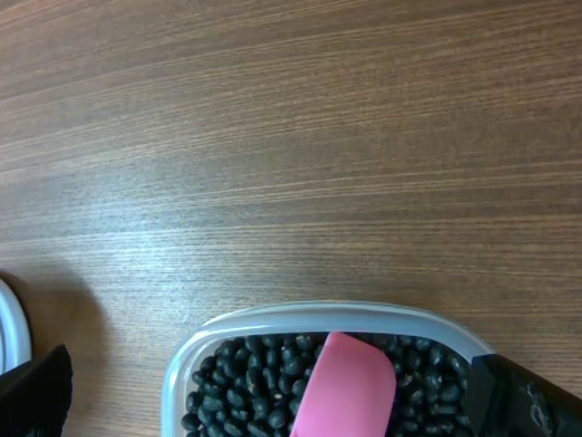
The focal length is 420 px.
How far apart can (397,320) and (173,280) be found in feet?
0.576

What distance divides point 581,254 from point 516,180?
4.8 cm

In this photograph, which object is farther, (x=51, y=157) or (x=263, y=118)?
(x=51, y=157)

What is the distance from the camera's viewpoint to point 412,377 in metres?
0.205

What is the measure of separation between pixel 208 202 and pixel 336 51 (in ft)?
0.435

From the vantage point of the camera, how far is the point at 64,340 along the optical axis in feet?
1.061

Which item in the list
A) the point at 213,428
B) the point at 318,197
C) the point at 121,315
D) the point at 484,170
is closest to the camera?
the point at 213,428

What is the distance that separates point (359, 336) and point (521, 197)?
0.382 ft

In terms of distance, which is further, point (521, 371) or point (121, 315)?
point (121, 315)

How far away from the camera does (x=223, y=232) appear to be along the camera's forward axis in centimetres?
28.7

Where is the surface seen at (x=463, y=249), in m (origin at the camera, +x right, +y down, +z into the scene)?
(0.095, 0.017, 0.236)

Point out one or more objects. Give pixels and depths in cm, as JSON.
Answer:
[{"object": "beans", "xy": [241, 383], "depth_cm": 20.3}]

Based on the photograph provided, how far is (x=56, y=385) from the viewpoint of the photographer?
0.086 m

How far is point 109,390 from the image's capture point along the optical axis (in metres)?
0.304

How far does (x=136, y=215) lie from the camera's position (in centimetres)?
31.3

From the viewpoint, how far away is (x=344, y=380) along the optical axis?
17.6 cm

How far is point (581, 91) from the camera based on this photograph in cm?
22.5

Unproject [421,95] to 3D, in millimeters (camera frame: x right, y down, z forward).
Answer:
(78, -73, 253)
